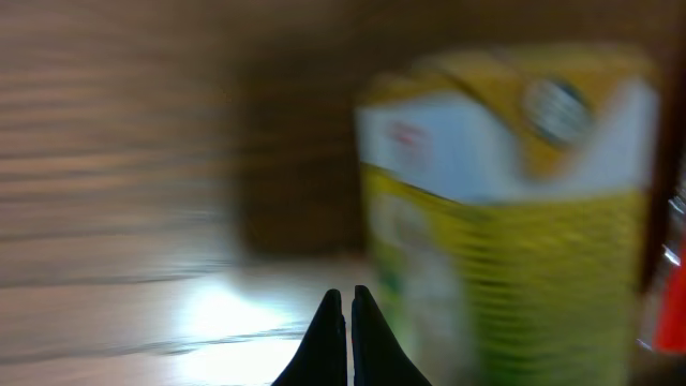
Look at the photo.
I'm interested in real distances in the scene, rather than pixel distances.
> I'm wondering how far point (24,316) is from point (261,295).
Around 7.4 cm.
> What's the depth to point (23,135)?
Around 10.1 cm.
> What's the z-distance of point (24,316) from the camera?
Around 10.9 cm.
> How far back from the lens is point (374,345)?
Around 6.4 cm.
> Judging from the image, how far is point (227,354) from point (374,345)?
Around 7.6 cm.
